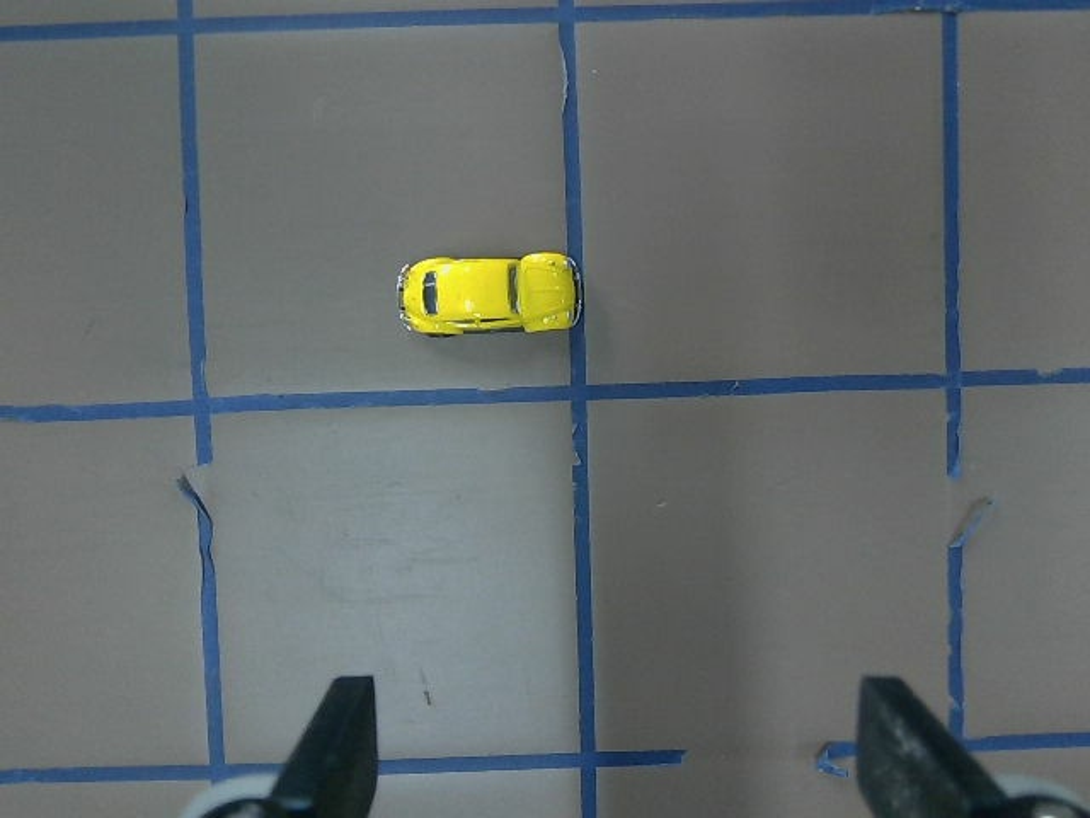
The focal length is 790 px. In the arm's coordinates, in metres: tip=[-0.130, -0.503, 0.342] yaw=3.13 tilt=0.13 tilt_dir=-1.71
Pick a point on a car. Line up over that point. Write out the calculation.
Car: at (491, 297)
Where the gripper would land: (565, 508)
Offset right in the image ≈ -0.043 m
Offset up in the image ≈ 0.130 m
Image right, in the arm's axes = (cos(yaw), sin(yaw)) = (cos(3.13), sin(3.13)) = (-1.000, 0.012)
Image up, in the arm's axes = (-sin(yaw), cos(yaw)) = (-0.012, -1.000)
Move = offset right · image right + offset up · image up = -0.043 · (-1.000, 0.012) + 0.130 · (-0.012, -1.000) = (0.041, -0.131) m
Target = tip + move = (-0.130, -0.503) + (0.041, -0.131) = (-0.089, -0.634) m
Distance to move = √(0.041² + (-0.131)²) = 0.137 m
Lined up already (within 0.02 m)? 0.137 ≥ 0.02, so no
